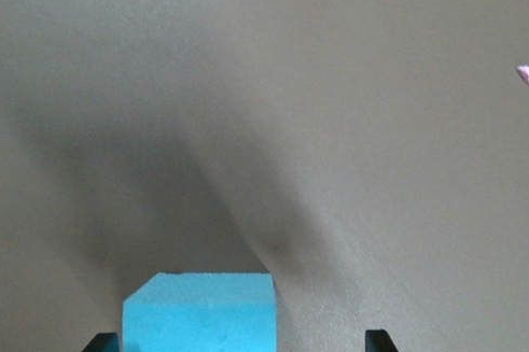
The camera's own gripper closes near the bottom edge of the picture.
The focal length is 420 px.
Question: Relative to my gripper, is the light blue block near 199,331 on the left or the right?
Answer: left

